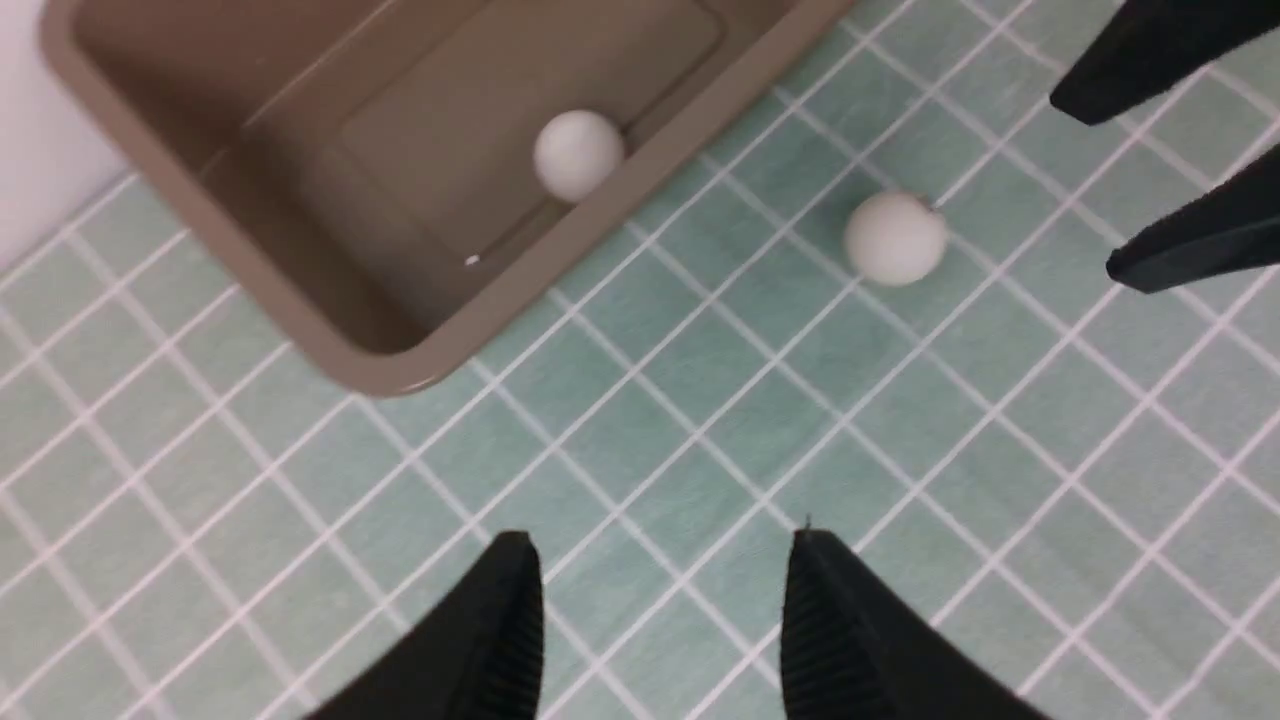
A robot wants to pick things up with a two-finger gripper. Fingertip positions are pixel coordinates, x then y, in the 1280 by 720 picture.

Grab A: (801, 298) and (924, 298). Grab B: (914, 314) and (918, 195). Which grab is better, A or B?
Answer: B

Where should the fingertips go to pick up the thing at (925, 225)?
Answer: [[821, 225], [957, 280]]

